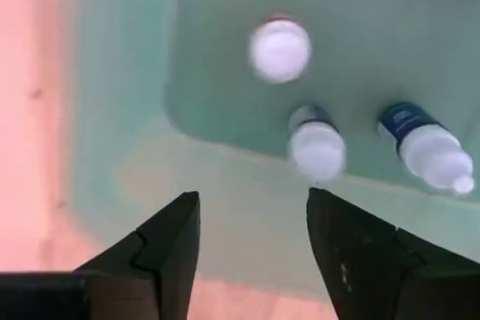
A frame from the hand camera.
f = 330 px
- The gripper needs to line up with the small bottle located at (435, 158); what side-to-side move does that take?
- It's 64 millimetres to the right.
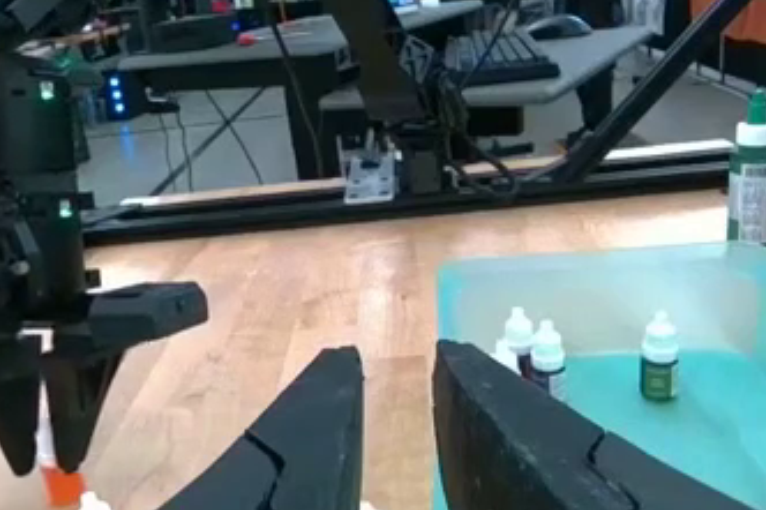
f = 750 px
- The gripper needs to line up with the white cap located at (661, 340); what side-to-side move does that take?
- It's 170 millimetres to the right.
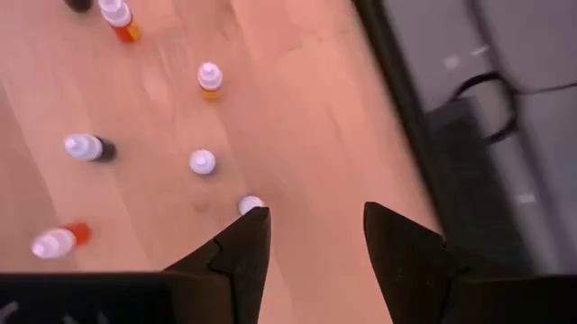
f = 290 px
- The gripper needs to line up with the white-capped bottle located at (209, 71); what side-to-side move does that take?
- It's 68 millimetres to the left.
